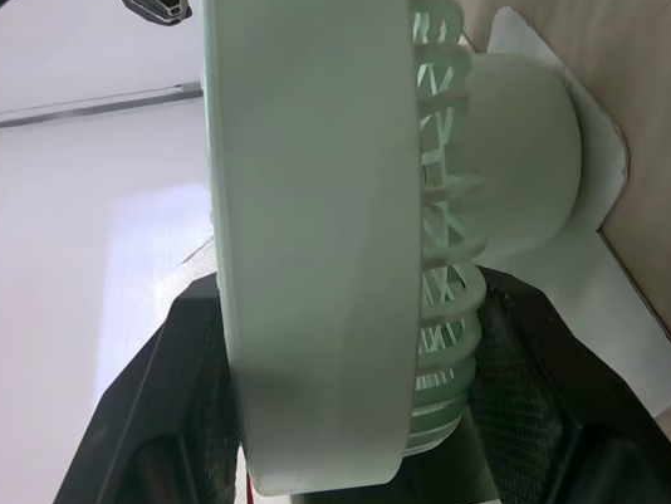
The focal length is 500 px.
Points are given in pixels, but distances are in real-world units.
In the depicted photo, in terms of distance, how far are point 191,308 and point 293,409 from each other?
0.069 ft

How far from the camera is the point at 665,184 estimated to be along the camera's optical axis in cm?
9.0

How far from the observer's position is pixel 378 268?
0.061 metres

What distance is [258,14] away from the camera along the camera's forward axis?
5.8 centimetres

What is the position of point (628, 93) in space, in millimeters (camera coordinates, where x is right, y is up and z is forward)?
(57, 31, 97)

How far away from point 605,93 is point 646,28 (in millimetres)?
18

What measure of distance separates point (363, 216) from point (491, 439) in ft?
0.146

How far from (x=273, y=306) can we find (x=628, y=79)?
0.083m

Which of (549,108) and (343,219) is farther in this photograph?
(549,108)

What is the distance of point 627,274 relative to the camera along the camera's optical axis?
106mm

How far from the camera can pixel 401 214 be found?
0.198 ft

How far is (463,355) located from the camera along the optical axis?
7.4 cm

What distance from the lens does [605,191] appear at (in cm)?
11.1

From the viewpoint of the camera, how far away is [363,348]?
0.065m

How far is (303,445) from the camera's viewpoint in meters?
0.073

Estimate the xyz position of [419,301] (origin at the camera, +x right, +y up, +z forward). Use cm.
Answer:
(1.0, -0.6, 6.3)

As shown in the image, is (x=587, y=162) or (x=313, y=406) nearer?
(x=313, y=406)

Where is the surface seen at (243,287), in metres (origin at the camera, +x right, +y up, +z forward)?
(-0.011, -0.004, 0.060)

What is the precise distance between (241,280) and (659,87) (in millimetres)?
81

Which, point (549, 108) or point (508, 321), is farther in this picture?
point (549, 108)

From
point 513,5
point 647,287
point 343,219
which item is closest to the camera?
point 343,219

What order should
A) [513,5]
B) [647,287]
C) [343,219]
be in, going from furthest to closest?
[513,5]
[647,287]
[343,219]
